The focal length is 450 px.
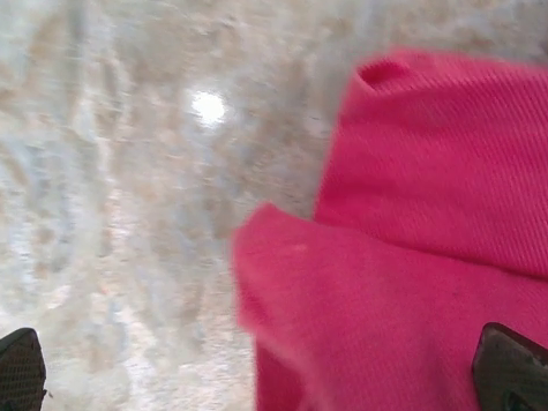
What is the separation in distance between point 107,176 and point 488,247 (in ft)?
0.437

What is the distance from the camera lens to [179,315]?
0.624ft

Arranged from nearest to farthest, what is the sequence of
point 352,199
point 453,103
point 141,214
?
point 453,103 < point 352,199 < point 141,214

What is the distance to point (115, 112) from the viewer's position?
16.1 centimetres

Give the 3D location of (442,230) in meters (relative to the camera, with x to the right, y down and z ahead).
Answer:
(0.049, 0.007, 0.135)

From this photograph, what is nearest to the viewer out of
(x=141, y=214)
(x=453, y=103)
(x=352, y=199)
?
(x=453, y=103)

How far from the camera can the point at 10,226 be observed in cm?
18.8

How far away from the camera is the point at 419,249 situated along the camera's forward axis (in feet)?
0.459

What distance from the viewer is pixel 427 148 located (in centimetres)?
12.8

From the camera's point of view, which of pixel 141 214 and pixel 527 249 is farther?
pixel 141 214

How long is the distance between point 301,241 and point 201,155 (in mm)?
56

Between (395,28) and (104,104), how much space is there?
103 mm

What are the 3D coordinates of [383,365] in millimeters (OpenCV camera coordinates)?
(22, 32, 93)

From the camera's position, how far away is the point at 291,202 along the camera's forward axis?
16.3cm

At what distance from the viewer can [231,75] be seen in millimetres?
150

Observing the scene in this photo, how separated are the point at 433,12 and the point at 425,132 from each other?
0.124 feet

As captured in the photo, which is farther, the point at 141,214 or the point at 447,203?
the point at 141,214

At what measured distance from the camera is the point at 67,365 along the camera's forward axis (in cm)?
21.2

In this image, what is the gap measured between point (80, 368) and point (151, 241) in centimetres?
8.4

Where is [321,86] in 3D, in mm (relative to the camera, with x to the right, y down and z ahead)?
(15, -39, 146)

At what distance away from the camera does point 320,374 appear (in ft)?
0.299

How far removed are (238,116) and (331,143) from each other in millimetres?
33
